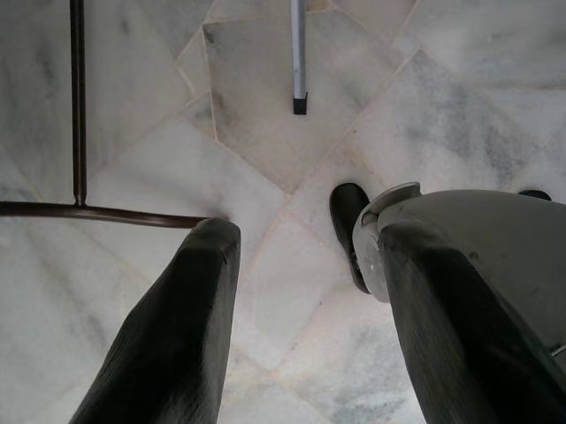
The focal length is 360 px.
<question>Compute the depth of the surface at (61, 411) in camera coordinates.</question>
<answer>Approx. 70.1 cm.</answer>
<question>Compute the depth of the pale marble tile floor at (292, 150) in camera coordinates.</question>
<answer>Approx. 62.7 cm.</answer>
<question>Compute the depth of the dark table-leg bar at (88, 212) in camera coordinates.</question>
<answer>Approx. 52.9 cm.</answer>
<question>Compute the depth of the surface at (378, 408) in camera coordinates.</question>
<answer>Approx. 64.2 cm.</answer>
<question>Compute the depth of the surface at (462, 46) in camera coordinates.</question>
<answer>Approx. 59.8 cm.</answer>
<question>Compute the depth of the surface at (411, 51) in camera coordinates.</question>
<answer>Approx. 60.4 cm.</answer>
